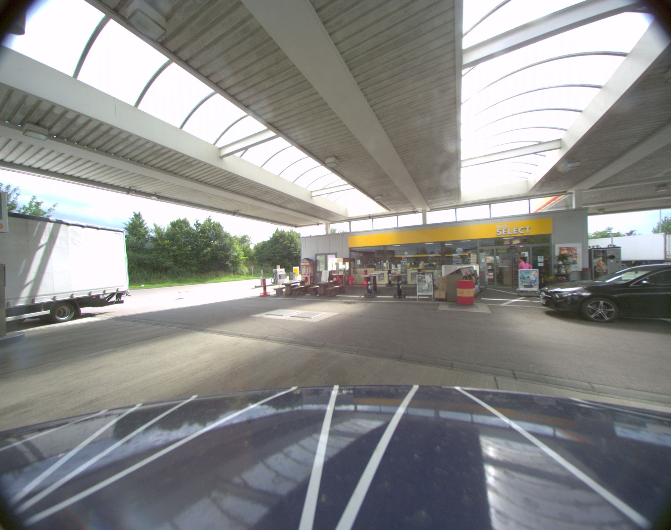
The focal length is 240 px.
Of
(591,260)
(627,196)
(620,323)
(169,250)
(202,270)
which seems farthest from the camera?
(202,270)

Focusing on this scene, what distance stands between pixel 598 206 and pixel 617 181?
19.7ft

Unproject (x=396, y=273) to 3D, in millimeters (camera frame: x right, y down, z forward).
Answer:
(4044, 396, 15938)

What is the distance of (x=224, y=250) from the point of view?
3305cm

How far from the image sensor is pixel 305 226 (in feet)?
64.2

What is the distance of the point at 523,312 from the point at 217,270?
34387 mm

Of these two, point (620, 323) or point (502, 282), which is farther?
point (502, 282)

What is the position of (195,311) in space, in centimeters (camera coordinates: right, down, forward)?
(-627, 196, 1045)

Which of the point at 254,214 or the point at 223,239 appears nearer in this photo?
the point at 254,214

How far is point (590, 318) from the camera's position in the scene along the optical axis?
6.00 meters

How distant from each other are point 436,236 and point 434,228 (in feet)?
1.94

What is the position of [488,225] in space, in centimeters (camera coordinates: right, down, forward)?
(858, -239, 1329)

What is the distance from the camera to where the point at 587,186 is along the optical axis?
10.6 m

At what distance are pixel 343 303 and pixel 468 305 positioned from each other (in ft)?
17.0

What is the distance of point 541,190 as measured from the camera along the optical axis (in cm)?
1151

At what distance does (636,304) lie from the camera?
18.1 ft

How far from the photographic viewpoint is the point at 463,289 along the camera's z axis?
8.65 meters

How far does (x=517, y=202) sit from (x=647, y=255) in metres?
28.2

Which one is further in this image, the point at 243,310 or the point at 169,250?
the point at 169,250

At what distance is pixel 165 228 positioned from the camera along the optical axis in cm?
2952

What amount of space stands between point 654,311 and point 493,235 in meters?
8.23

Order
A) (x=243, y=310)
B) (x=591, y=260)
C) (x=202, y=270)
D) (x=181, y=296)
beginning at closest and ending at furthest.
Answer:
(x=243, y=310), (x=591, y=260), (x=181, y=296), (x=202, y=270)

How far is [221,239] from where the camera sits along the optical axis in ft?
107
